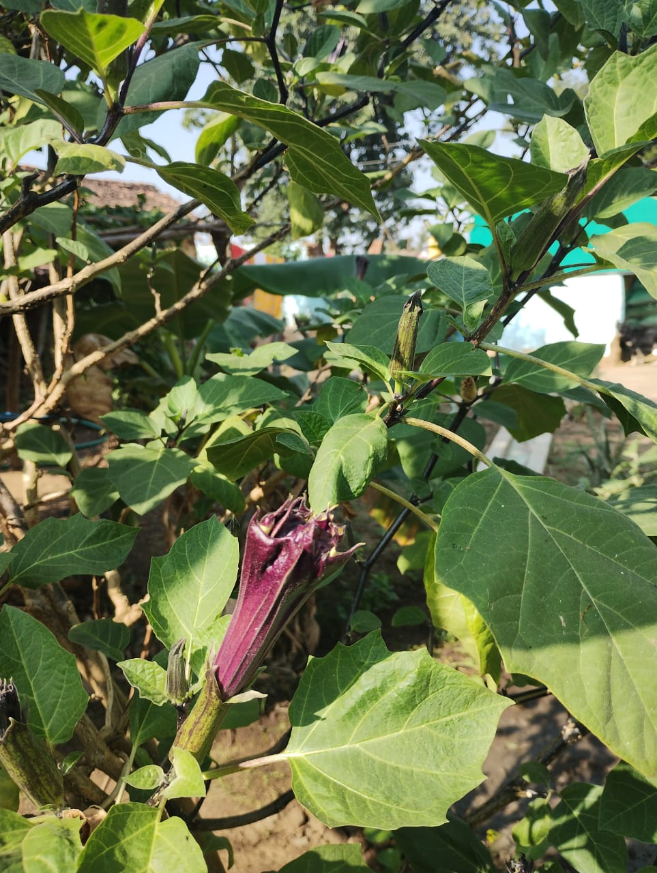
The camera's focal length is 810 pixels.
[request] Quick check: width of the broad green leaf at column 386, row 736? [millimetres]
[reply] I'd say 100 millimetres.
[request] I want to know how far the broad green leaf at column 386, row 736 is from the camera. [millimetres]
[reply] That's 417 millimetres.
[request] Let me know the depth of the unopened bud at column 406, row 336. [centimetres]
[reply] 45 centimetres or so.
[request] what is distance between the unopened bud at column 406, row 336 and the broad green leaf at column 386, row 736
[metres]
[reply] About 0.21 metres, straight-line.
